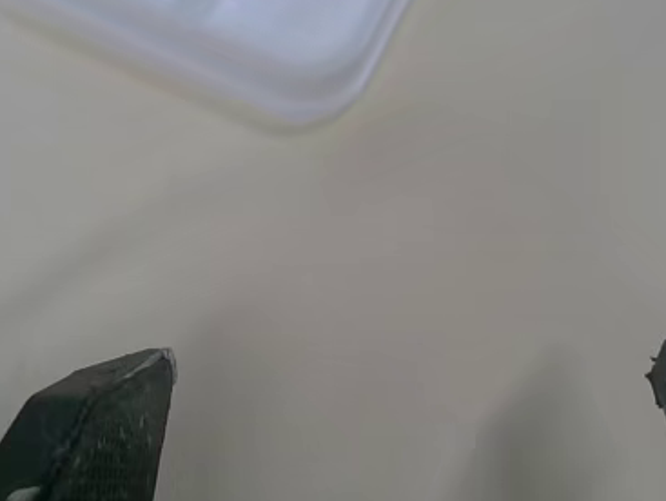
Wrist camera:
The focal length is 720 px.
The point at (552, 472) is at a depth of 13.0 cm.
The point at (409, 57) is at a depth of 17.0 cm.
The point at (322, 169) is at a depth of 15.3 cm.
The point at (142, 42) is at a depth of 15.6 cm.
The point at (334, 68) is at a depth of 16.3 cm.
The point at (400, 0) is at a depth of 17.5 cm.
